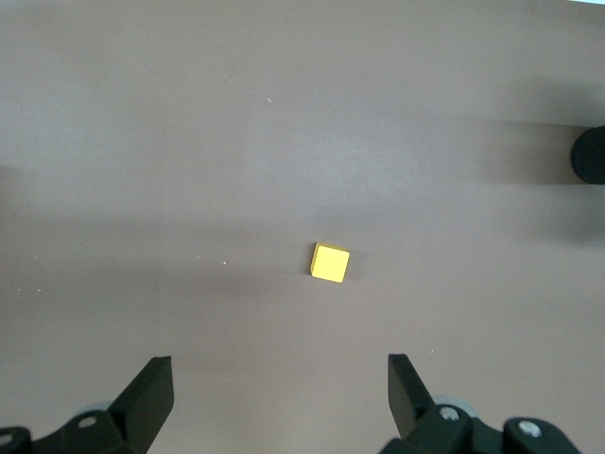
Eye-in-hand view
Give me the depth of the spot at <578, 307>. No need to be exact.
About 0.63 m.
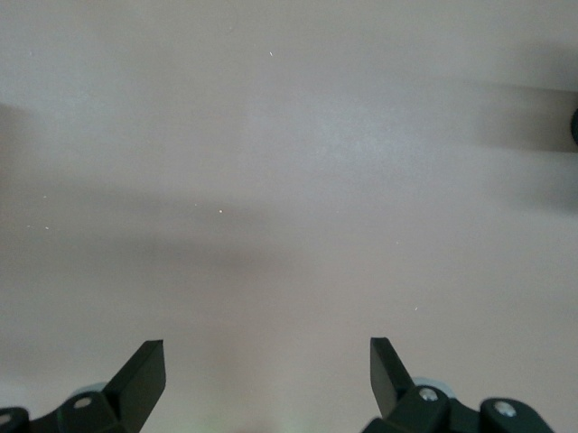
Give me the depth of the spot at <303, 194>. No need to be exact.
About 0.60 m.
